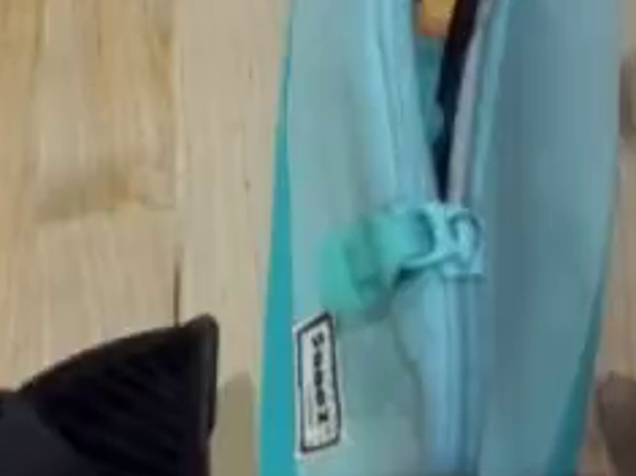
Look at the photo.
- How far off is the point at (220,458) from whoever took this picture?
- 10.7in
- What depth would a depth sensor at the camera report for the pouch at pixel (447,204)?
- 8.2in
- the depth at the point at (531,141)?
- 8.8in
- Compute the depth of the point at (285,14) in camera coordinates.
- 12.7in
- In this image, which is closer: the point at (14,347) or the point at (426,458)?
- The point at (426,458)
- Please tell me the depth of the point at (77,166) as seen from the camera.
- 12.3in
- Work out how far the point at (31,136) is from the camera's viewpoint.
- 12.5in
